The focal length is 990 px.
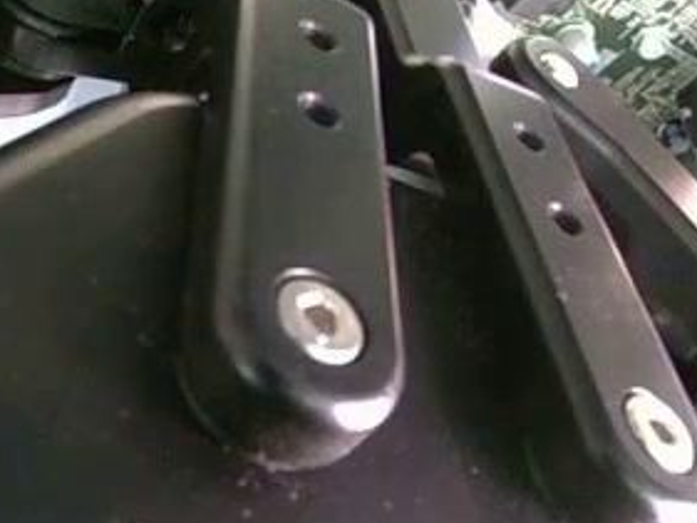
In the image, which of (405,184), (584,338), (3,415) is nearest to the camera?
(3,415)

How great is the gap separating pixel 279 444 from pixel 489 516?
22 mm

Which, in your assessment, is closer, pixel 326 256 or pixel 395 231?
pixel 326 256

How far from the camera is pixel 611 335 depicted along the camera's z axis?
0.102 metres

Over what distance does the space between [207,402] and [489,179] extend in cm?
5.0

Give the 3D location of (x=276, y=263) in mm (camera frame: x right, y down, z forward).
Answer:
(-6, 0, 85)

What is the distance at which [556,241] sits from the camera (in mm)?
110

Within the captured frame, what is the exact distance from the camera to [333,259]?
9.0 centimetres

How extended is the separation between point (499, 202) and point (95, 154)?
0.045 meters

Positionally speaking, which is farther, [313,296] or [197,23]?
[197,23]

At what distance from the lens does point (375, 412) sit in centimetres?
8.1

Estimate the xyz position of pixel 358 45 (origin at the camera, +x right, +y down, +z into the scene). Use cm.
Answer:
(0.1, -2.6, 12.1)

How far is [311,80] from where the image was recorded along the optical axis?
0.360 feet

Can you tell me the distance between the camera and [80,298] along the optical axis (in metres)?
0.082

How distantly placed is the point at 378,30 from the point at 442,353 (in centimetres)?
6.0

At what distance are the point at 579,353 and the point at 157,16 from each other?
2.95 inches

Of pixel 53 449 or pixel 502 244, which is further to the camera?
pixel 502 244

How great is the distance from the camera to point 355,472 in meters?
0.084

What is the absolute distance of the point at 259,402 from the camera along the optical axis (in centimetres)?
7.6

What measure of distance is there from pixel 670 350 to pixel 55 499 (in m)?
0.092

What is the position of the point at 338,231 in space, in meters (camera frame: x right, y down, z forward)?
(-0.001, -0.003, 0.093)

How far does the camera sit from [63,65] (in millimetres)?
129

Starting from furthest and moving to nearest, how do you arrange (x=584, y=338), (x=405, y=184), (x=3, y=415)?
(x=405, y=184) → (x=584, y=338) → (x=3, y=415)
